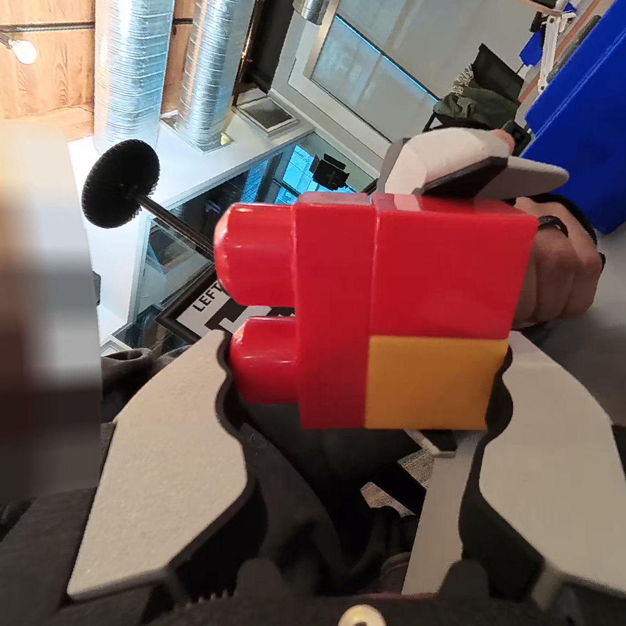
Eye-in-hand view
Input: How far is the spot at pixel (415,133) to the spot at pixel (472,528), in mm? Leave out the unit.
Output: 5475
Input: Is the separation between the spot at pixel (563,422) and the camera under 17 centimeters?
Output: Yes
